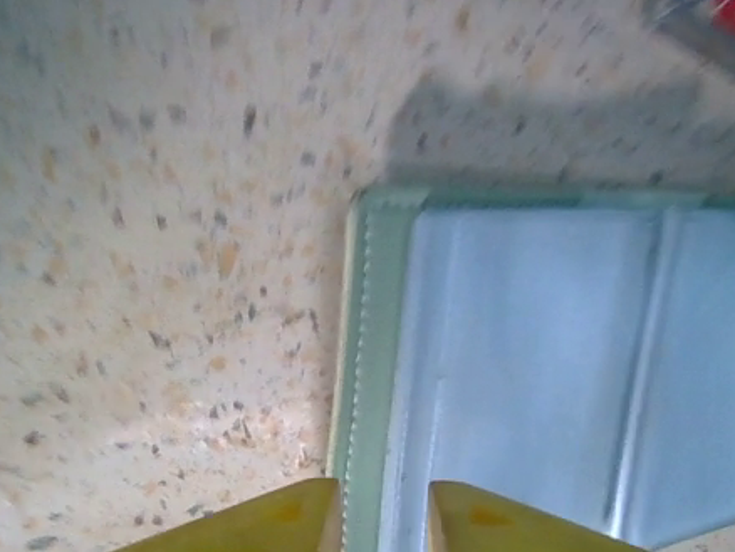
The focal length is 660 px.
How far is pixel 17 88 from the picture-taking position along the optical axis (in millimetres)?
97

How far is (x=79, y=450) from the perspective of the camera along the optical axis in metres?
0.113

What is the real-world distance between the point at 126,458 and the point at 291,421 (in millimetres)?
31

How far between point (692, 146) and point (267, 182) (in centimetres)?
11.2

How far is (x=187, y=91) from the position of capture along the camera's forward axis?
108 mm

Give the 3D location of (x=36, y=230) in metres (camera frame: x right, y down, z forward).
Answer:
(-0.052, -0.007, 0.103)

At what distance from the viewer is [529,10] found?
0.438 ft

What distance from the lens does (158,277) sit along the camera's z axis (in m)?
0.113

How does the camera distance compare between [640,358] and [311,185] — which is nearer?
[311,185]

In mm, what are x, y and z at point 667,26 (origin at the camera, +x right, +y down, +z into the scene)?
(69, -58, 149)

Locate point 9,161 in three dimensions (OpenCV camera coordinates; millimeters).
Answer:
(-54, -17, 99)

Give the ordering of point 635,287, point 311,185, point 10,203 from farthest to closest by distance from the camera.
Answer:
point 635,287, point 311,185, point 10,203

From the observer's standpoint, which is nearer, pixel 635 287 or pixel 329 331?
pixel 329 331

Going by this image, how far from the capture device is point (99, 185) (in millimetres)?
105

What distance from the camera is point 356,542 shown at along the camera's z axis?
0.140 metres

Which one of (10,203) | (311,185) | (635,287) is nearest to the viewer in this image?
(10,203)

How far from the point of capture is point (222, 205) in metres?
0.115

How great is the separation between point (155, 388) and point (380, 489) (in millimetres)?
52

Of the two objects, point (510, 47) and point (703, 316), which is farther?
point (703, 316)

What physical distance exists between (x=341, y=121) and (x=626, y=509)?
0.127m

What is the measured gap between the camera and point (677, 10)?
0.144 metres
